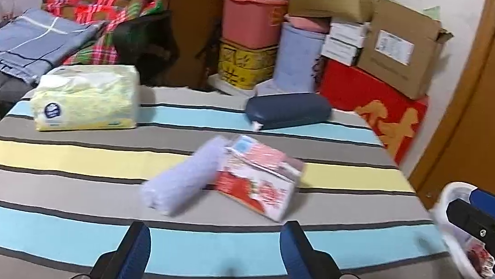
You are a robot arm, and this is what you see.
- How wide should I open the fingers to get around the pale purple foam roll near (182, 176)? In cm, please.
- 3.2 centimeters.
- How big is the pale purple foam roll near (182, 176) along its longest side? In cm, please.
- 8.3 centimeters.
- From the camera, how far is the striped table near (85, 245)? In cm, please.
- 20.0 centimeters.
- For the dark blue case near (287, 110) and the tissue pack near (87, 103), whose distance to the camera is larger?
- The dark blue case.
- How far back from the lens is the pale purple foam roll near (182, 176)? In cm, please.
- 24.3 centimeters.
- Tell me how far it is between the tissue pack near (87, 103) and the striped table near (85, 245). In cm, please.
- 16.7 centimeters.
